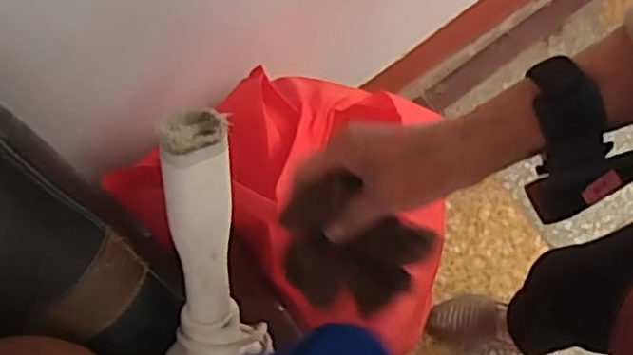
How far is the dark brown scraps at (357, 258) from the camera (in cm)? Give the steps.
Endpoints: (288, 201), (410, 289)
True size ≈ 10.3 cm
Size in the image = √((410 - 288)² + (289 - 201)²) = 150 px
Focal length ≈ 670 px
Distance from the camera = focal length · true size / size in the image = 670 · 10.3 / 150 = 46.0 cm
